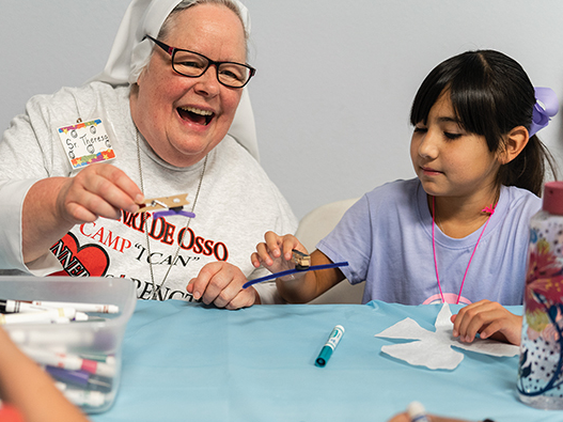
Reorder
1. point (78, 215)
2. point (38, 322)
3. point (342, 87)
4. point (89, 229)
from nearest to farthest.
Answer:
1. point (38, 322)
2. point (78, 215)
3. point (89, 229)
4. point (342, 87)

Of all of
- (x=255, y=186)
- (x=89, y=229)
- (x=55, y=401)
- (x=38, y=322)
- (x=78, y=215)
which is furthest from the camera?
(x=255, y=186)

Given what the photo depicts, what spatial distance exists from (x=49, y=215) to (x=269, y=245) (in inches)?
19.8

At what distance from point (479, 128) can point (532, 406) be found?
0.79 meters

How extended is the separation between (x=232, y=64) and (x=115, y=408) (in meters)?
1.04

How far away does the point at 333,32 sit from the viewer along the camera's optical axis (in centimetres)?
237

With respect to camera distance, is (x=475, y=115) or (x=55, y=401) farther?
(x=475, y=115)

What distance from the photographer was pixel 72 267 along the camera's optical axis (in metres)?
1.44

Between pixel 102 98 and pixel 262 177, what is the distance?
0.55 metres

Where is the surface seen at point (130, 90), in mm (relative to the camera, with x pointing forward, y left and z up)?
(1716, 452, 363)

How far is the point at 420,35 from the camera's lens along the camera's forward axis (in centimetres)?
242

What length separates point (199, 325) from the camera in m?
1.12

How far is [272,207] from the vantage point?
178 cm

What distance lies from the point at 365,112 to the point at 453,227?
0.93m

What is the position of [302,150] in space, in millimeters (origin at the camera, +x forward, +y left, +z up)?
(2452, -85, 253)

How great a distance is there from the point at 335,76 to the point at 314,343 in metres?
1.57

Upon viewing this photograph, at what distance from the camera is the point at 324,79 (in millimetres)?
2398

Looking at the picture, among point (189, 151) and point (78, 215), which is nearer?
point (78, 215)

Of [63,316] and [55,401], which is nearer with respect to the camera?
[55,401]

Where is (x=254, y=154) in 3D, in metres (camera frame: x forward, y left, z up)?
(1.96, 0.09, 0.19)

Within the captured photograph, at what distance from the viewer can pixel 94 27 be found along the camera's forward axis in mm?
2169

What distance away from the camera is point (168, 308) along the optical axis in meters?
1.21

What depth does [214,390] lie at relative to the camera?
0.84 m
